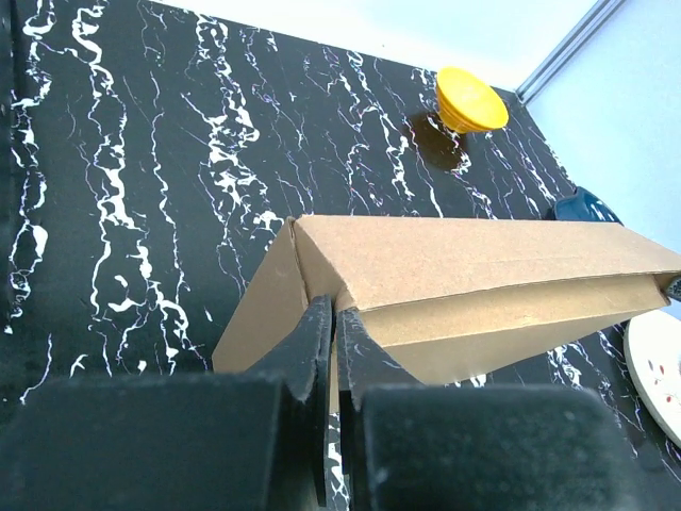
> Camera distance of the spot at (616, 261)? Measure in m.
Roughly 0.243 metres from the viewpoint.
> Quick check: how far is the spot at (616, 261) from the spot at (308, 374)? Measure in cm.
I get 23.4 centimetres.
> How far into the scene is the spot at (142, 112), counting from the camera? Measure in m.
0.400 metres from the camera.
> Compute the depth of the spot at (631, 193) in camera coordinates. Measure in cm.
Around 69.6 centimetres.
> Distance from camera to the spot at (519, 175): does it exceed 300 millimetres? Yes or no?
Yes.
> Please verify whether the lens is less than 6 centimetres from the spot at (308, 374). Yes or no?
No.
